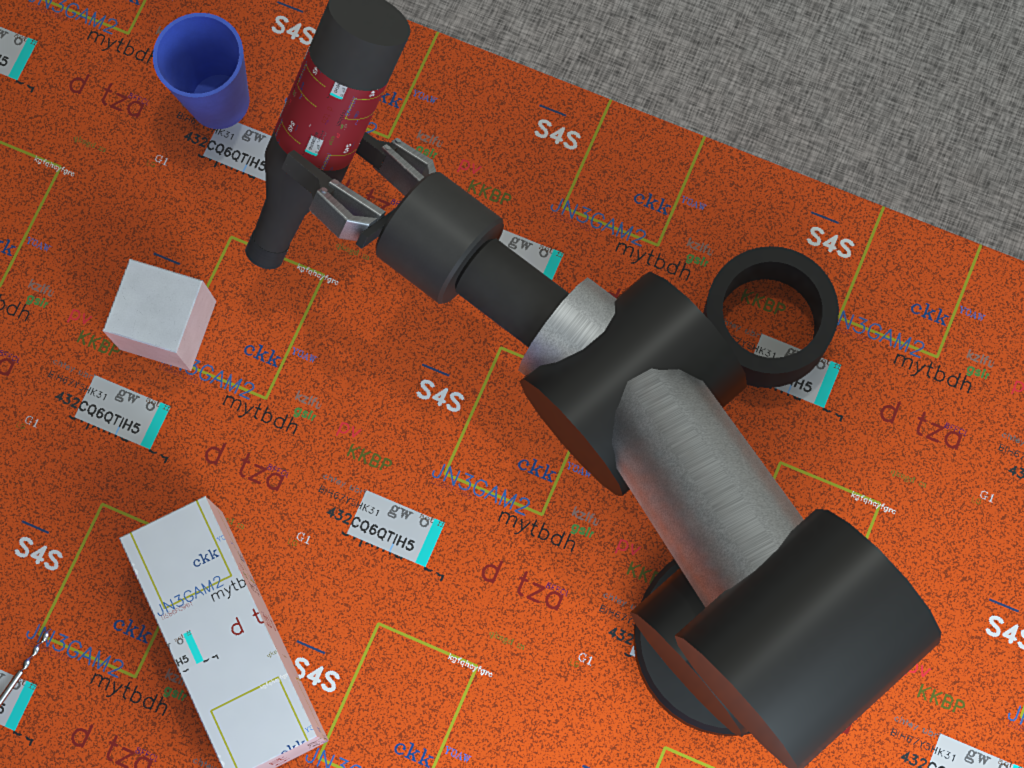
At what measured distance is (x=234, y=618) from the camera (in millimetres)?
1349

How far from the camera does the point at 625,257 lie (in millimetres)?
1481

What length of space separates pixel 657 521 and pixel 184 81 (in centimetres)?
56.4

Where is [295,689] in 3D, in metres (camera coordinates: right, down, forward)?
(-0.156, 0.220, 1.341)

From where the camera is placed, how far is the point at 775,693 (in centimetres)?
107.0

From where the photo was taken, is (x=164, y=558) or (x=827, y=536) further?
(x=164, y=558)

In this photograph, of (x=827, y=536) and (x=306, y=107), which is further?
(x=306, y=107)

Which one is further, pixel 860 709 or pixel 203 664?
pixel 203 664

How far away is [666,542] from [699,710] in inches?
8.37

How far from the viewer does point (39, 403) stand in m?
1.465

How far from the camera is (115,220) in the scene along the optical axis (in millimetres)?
1499

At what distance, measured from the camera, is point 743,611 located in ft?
3.595

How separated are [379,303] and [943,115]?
0.991 m

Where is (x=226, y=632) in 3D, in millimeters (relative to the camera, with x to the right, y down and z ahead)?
(-206, 180, 1347)

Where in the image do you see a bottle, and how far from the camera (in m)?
[326,112], 1.298 m

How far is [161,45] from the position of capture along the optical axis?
4.712 ft

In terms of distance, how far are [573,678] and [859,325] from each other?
356mm

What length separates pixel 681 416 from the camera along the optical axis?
4.015ft
